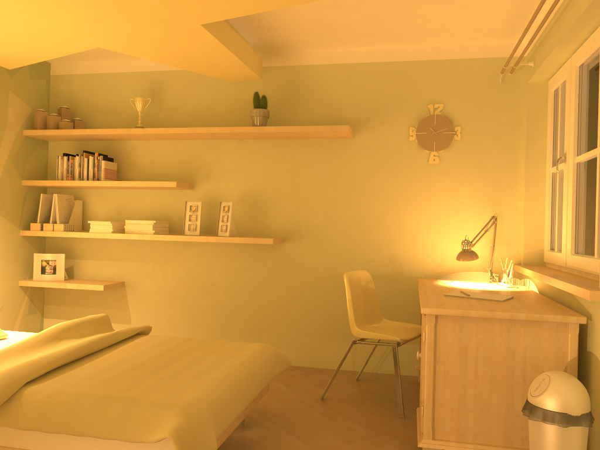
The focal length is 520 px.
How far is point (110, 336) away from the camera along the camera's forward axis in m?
2.65

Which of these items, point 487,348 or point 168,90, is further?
point 168,90

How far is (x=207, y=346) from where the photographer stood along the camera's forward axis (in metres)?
2.72

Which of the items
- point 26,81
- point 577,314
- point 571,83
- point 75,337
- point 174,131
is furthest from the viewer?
point 26,81

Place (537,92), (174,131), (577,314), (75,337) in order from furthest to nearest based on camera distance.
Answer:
(174,131), (537,92), (75,337), (577,314)

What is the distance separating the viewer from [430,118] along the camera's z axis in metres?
3.75

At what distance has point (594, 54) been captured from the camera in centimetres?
272

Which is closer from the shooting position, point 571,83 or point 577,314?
point 577,314

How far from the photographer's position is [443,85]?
3.75 metres

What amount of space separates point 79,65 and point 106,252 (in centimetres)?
159

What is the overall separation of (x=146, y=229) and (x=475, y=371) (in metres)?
2.61

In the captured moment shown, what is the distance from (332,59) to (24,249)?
287cm

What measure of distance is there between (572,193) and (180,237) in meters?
2.61

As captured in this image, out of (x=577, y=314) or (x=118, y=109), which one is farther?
(x=118, y=109)

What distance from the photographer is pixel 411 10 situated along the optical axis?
3.16m

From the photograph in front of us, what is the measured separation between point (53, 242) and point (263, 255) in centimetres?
186

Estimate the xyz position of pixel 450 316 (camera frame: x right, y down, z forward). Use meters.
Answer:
(0.67, 0.41, 2.33)

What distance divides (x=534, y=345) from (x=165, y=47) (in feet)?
8.68

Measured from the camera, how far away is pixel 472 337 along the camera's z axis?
7.57 ft

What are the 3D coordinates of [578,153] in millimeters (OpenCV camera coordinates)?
(1572, -405, 2932)

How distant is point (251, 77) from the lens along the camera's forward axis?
12.5 feet

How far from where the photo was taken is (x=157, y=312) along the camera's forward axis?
4210 millimetres

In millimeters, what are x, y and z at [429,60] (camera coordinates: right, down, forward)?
(939, -1198, 3775)
